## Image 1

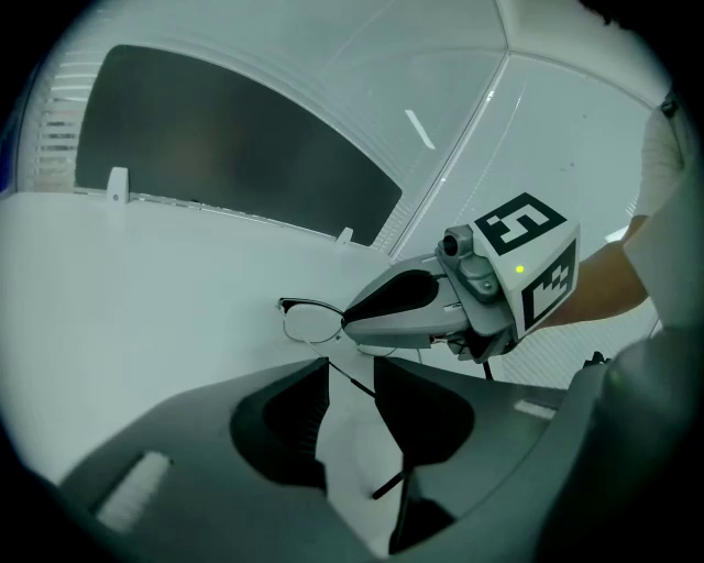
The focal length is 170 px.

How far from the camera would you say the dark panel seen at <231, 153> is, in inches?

8.6 in from the camera.

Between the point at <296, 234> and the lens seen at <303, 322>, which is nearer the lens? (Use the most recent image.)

Pretty sure it's the lens seen at <303, 322>.

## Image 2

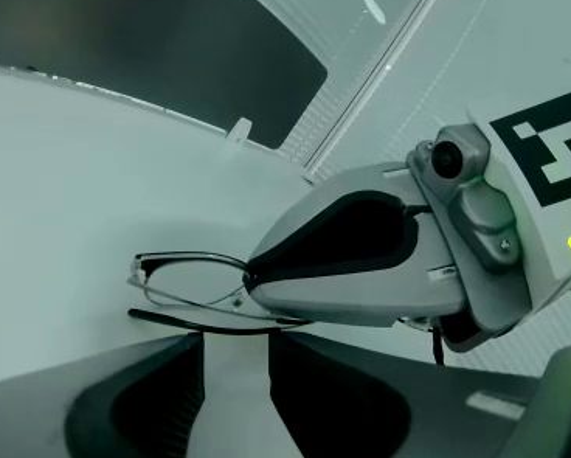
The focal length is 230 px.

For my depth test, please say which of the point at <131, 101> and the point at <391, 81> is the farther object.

That would be the point at <391, 81>.

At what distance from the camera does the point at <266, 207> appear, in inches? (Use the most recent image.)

It's roughly 12.7 in from the lens.

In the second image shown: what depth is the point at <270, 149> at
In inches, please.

It's about 23.8 in away.

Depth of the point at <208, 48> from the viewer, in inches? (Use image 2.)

About 12.6 in.

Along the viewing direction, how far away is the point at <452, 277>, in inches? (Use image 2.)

I'd say 3.7 in.

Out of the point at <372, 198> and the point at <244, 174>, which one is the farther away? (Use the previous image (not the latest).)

Looks like the point at <372, 198>.

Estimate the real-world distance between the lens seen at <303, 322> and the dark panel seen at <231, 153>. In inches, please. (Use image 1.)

That's roughly 12.8 in.

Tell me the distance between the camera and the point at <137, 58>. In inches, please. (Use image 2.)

It's about 10.2 in away.

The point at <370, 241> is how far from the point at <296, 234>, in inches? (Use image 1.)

Approximately 12.2 in.

